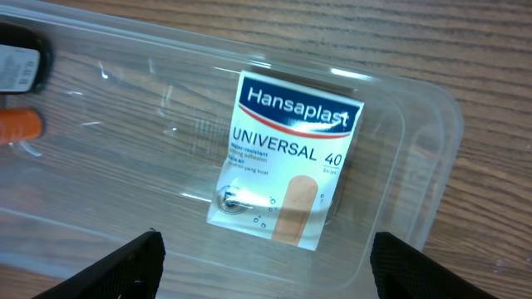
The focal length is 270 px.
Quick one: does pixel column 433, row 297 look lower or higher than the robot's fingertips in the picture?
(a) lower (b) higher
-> (a) lower
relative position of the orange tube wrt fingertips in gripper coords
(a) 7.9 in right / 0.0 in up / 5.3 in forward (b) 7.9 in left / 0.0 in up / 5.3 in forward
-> (b) 7.9 in left / 0.0 in up / 5.3 in forward
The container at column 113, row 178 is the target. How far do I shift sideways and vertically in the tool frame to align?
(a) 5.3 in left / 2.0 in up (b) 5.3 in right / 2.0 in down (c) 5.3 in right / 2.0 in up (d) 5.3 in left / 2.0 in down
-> (d) 5.3 in left / 2.0 in down
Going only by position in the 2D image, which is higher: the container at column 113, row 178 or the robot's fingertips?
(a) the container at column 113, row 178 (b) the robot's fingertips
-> (a) the container at column 113, row 178
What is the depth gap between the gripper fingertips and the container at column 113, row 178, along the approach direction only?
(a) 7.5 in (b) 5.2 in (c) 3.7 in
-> (b) 5.2 in
